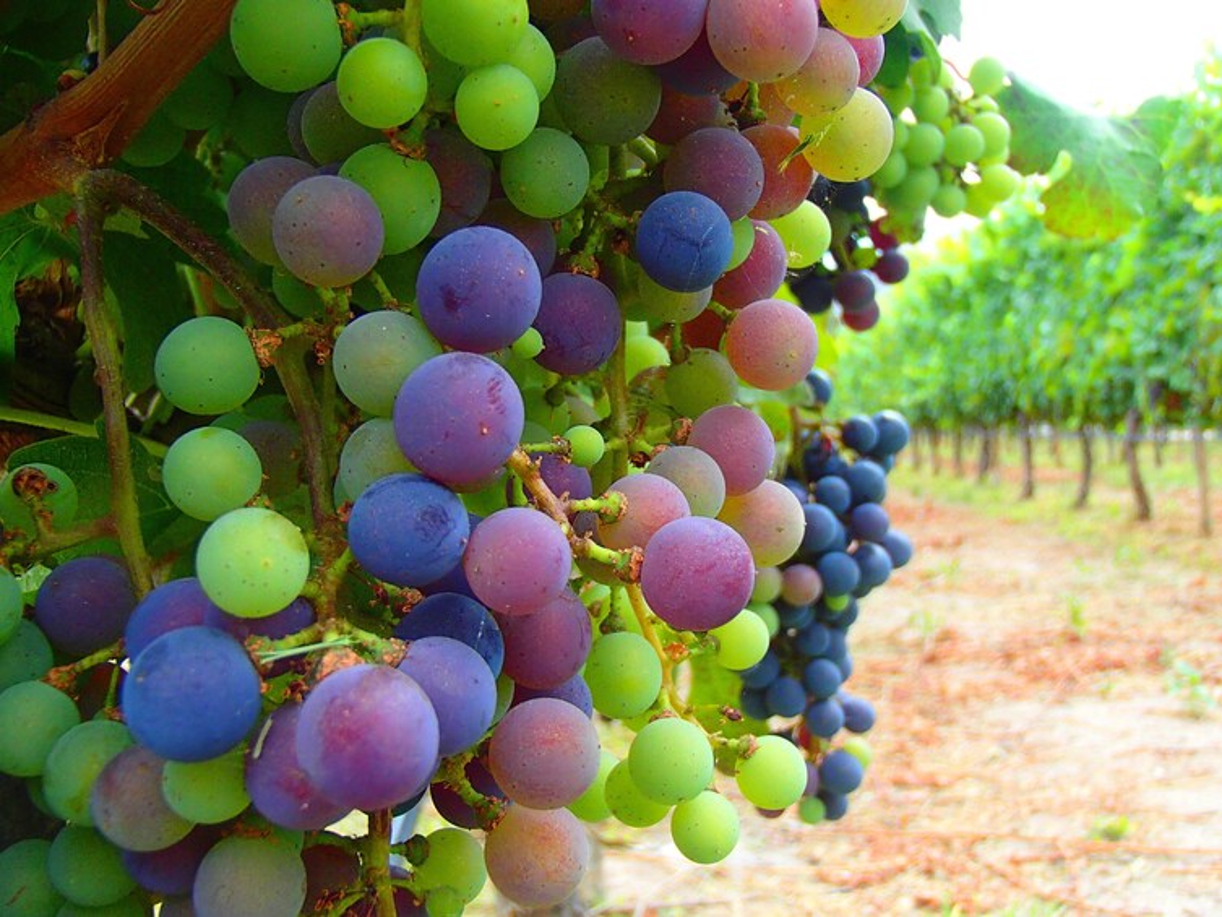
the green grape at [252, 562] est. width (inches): 0.5
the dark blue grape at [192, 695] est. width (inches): 0.6
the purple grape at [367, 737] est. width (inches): 0.6
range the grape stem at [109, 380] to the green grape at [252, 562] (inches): 1.8
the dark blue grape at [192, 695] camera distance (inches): 6.7
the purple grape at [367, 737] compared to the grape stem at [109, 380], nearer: purple grape
